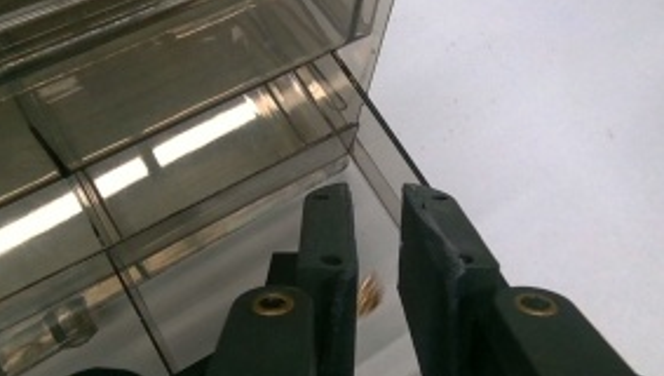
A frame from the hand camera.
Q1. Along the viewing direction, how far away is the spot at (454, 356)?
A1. 0.080 meters

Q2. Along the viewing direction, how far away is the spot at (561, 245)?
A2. 0.190 meters

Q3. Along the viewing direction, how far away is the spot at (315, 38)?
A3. 0.117 meters

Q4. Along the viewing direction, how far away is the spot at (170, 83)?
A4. 0.103 meters

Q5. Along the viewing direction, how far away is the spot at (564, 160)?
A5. 0.207 meters

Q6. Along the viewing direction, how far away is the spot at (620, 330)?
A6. 0.178 meters

